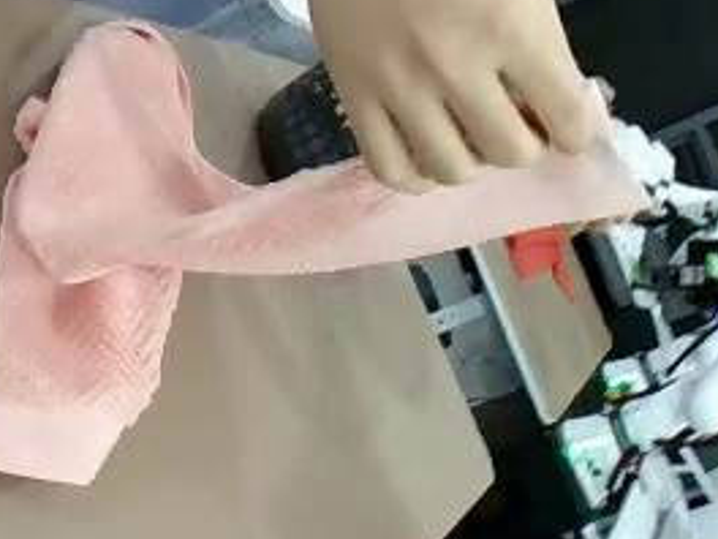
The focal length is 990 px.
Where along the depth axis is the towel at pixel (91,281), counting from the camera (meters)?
0.646

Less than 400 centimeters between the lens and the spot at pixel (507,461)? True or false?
true

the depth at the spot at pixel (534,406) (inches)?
81.4

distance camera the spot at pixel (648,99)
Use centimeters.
474.8

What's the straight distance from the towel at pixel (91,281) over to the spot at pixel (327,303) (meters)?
0.404

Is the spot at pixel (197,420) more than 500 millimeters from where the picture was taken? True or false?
true

